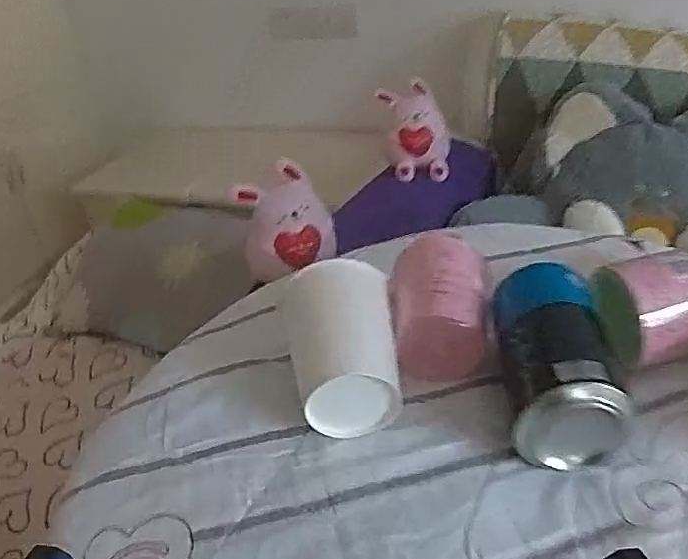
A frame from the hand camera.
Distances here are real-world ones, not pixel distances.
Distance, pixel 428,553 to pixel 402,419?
I get 9.3 cm.
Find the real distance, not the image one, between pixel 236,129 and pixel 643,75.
116.9 cm
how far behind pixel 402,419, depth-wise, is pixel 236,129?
By about 141.4 cm.
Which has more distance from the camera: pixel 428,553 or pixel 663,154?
It's pixel 663,154.
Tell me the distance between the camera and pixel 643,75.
It's roughly 93.3 cm from the lens.
